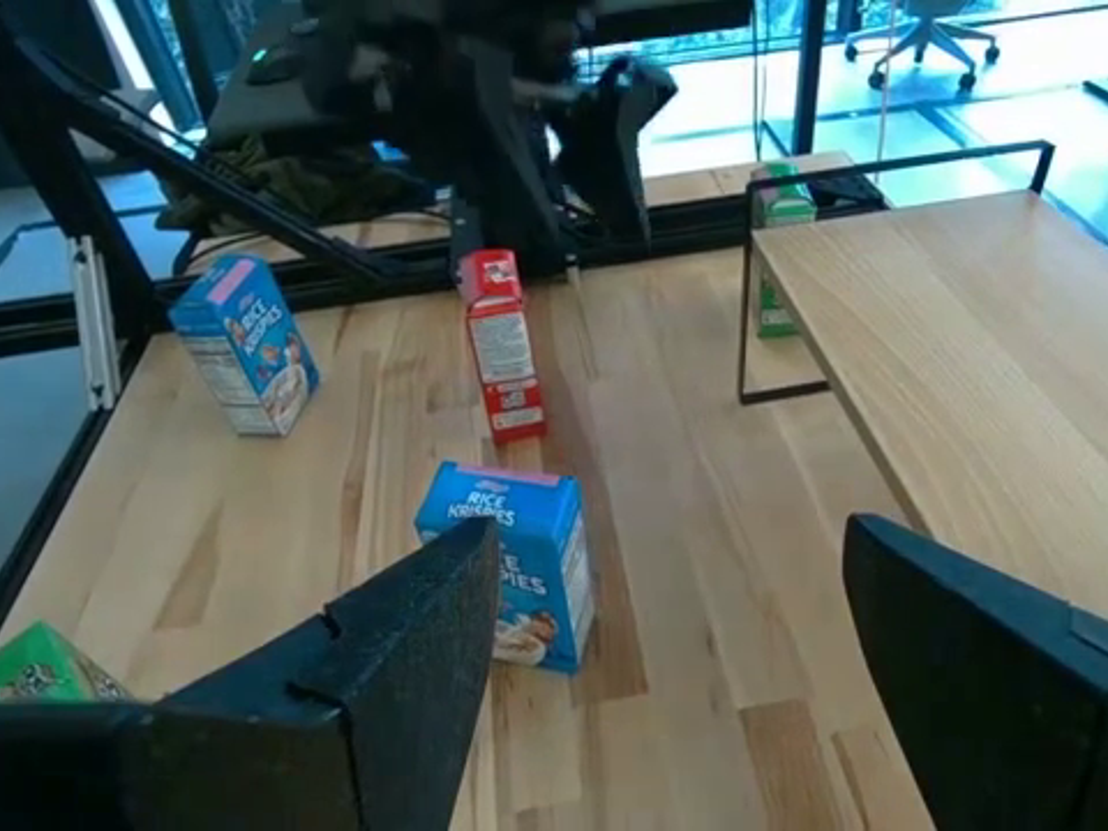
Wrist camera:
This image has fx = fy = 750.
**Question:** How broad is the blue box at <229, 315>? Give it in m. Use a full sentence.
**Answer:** The blue box at <229, 315> measures 0.078 m across.

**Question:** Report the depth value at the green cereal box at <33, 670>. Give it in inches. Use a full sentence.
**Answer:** In this image, the depth of the green cereal box at <33, 670> is roughly 12.4 in.

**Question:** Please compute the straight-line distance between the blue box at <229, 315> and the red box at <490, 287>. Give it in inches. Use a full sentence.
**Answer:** From the blue box at <229, 315> to the red box at <490, 287> it is 7.6 in.

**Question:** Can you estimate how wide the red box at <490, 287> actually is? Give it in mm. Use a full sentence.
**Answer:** A gripper closing on the red box at <490, 287> needs an opening of about 38 mm.

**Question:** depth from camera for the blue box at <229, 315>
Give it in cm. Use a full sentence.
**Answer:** Relative to the camera, the blue box at <229, 315> sits at a depth of 53.3 cm.

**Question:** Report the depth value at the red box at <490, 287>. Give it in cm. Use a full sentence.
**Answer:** The z-distance from the camera to the red box at <490, 287> is 50.6 cm.

